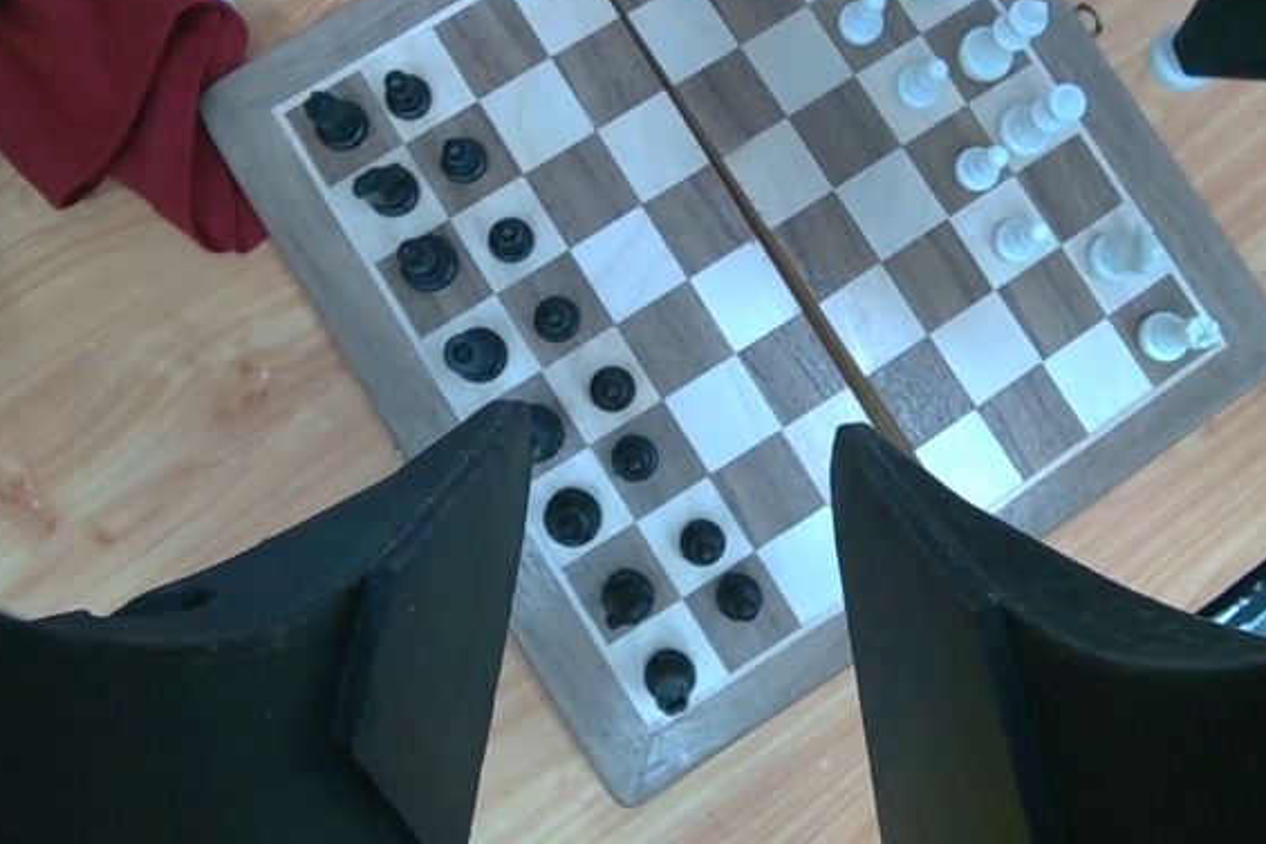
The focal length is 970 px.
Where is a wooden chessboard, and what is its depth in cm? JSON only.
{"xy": [615, 27], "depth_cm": 34.3}
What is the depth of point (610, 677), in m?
0.329
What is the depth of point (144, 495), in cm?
34.7
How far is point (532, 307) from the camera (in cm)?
33.5
